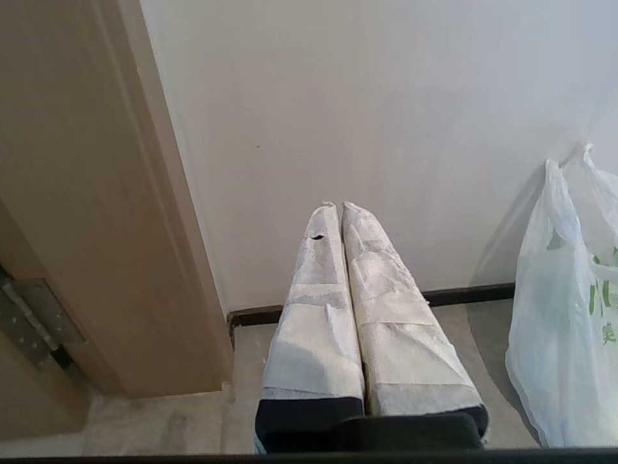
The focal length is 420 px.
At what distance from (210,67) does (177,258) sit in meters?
0.26

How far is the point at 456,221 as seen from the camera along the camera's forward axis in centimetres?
79.4

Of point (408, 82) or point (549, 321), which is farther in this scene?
point (549, 321)

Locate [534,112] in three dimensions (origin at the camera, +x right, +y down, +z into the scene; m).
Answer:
(0.348, -0.184, 0.655)

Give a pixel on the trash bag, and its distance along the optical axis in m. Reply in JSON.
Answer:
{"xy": [599, 310], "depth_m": 0.656}

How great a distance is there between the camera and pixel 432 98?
621 millimetres

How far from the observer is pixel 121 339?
0.66 metres

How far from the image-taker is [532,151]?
703mm

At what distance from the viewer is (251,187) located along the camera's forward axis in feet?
2.27

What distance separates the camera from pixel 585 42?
1.932 feet

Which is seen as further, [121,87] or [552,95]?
[552,95]

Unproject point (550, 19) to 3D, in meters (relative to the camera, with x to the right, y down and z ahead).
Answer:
(0.319, -0.281, 0.563)

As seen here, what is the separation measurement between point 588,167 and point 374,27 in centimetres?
39.9

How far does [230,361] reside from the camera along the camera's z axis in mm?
808

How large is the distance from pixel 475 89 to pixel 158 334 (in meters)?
0.61

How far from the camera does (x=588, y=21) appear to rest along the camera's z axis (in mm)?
570

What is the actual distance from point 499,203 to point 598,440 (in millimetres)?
405

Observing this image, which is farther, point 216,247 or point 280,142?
point 216,247
